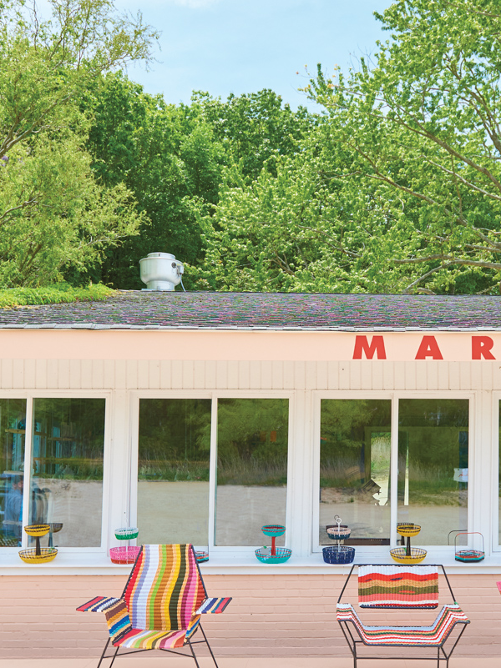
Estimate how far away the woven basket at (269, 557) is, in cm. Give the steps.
Edges: (254, 553), (292, 552)
True size ≈ 36.0 cm
Size in pixels = √((292 − 254)² + (553 − 552)²) = 38 px
Focal length ≈ 820 px
Depth = focal length × true size ÷ size in pixels = 820 × 36.0 ÷ 38 = 776.8 cm
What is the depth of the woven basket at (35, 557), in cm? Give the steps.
Edges: (19, 555), (58, 552)
True size ≈ 37.2 cm
Size in pixels = √((58 − 19)² + (555 − 552)²) = 39 px
Depth = focal length × true size ÷ size in pixels = 820 × 37.2 ÷ 39 = 782.2 cm
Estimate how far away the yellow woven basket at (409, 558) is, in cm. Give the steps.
Edges: (389, 552), (426, 554)
True size ≈ 36.1 cm
Size in pixels = √((426 − 389)² + (554 − 552)²) = 37 px
Depth = focal length × true size ÷ size in pixels = 820 × 36.1 ÷ 37 = 800.1 cm
